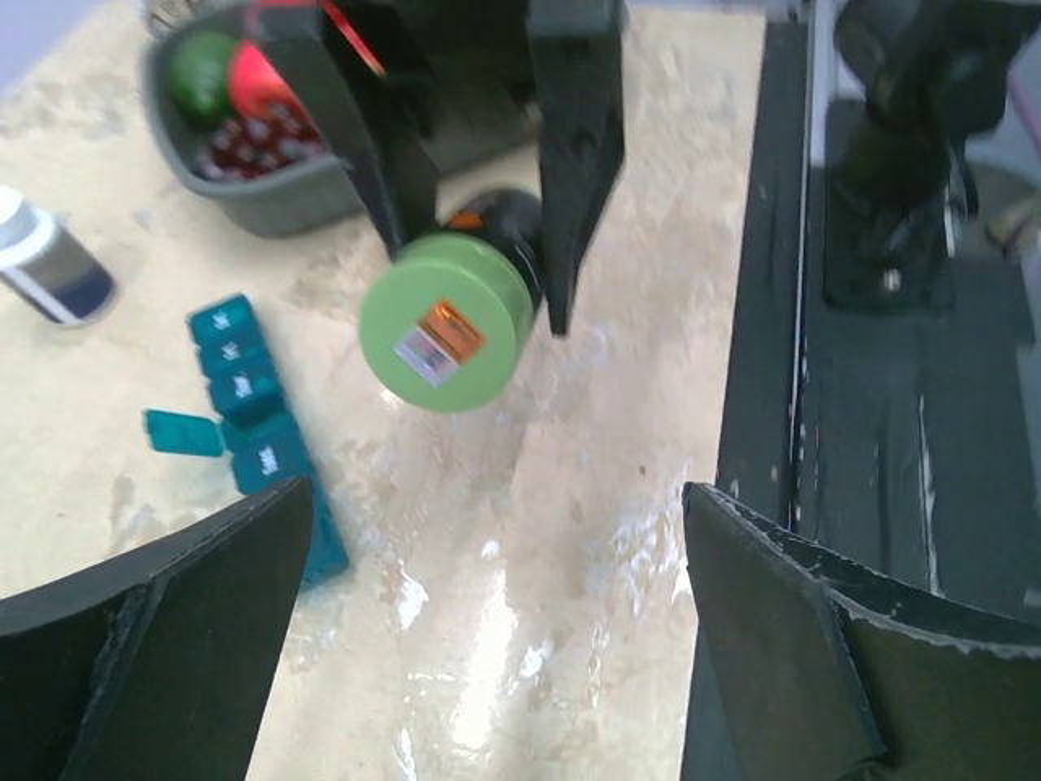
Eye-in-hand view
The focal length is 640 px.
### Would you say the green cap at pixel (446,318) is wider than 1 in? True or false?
true

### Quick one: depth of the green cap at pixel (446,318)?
184 mm

